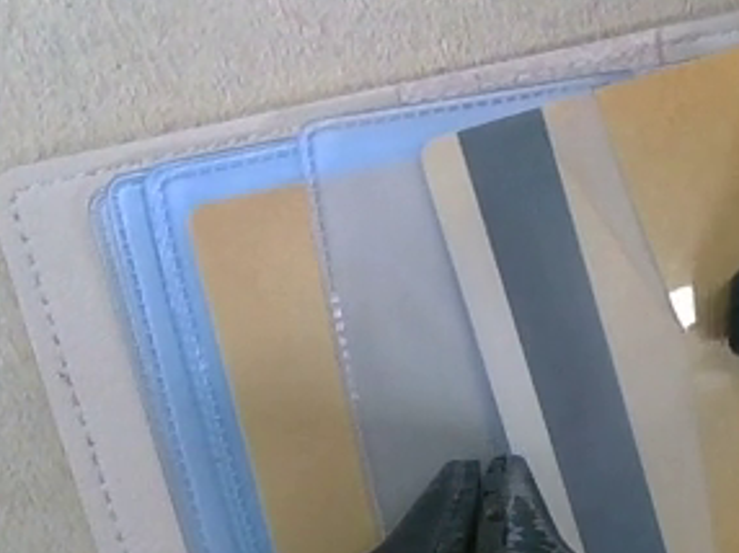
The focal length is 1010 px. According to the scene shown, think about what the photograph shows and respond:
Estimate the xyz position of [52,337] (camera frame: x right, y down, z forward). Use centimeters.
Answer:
(-4.3, 0.9, 14.8)

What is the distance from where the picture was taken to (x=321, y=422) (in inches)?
6.08

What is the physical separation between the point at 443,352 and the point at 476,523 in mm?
45

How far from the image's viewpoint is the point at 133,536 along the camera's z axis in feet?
0.503

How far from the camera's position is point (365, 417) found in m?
0.155

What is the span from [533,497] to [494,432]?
35 mm

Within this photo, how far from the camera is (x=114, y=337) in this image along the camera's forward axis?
15.1 cm

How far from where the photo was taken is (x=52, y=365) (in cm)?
14.9

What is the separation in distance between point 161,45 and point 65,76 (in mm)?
14

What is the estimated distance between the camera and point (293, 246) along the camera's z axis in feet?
0.505

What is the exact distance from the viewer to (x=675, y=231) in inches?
5.93

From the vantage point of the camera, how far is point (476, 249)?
154 mm

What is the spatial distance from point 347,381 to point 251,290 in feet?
0.064

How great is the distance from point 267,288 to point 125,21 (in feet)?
0.139

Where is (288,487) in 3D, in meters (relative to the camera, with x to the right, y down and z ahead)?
(-0.012, 0.032, 0.155)

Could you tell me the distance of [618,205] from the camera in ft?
0.497

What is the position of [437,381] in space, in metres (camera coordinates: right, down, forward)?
(0.011, 0.016, 0.155)
